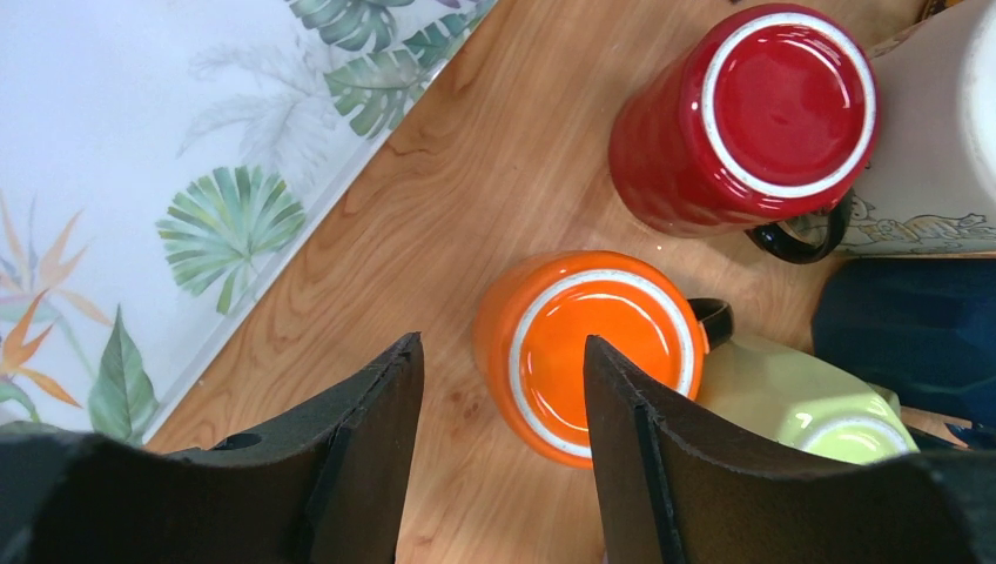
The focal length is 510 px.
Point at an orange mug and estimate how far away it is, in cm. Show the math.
Pixel: (569, 296)
Edges: (539, 453), (635, 259)
Apparent size = √((635 − 539)² + (453 − 259)²) = 216 px
True size ≈ 8.0 cm
Distance from the camera = focal length × true size ÷ apparent size = 510 × 8.0 ÷ 216 = 18.9 cm
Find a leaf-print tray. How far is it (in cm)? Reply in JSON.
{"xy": [202, 114], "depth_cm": 24.2}
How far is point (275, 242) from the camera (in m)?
0.249
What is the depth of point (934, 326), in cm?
21.4
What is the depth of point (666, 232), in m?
0.269
